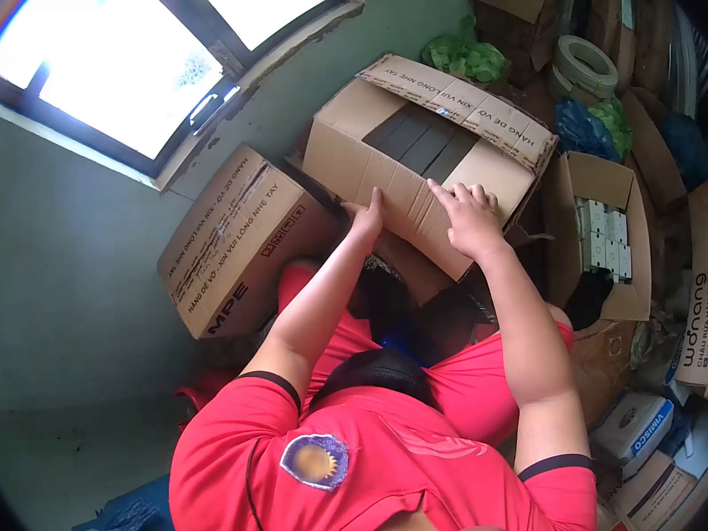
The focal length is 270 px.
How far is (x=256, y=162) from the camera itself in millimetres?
622

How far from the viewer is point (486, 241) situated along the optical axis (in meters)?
0.364

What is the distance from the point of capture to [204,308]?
60.5 centimetres

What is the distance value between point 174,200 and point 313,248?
0.413 m

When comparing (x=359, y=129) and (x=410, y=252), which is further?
(x=410, y=252)

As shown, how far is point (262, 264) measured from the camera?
621 mm

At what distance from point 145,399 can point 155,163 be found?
1124 mm

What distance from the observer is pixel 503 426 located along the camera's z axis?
0.357 m

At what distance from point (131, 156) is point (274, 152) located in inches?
16.92

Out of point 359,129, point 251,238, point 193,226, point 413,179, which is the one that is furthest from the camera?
point 193,226

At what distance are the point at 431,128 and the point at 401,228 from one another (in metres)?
0.350

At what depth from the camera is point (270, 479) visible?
0.503ft

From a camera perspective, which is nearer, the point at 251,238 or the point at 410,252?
the point at 251,238

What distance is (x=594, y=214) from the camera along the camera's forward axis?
0.572m

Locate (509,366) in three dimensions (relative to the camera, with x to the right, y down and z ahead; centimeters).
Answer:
(22.1, 14.2, 32.2)

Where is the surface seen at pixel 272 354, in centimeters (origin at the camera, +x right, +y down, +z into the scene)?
(-11.6, 12.5, 35.9)

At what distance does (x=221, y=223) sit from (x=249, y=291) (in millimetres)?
192

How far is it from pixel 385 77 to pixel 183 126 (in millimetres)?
530

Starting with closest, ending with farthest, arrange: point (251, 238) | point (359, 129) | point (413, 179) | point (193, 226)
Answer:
point (413, 179) < point (359, 129) < point (251, 238) < point (193, 226)

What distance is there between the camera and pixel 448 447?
0.811 feet

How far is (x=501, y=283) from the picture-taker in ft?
1.121

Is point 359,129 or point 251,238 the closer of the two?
point 359,129

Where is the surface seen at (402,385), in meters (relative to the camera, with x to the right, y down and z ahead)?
(0.082, 0.201, 0.419)
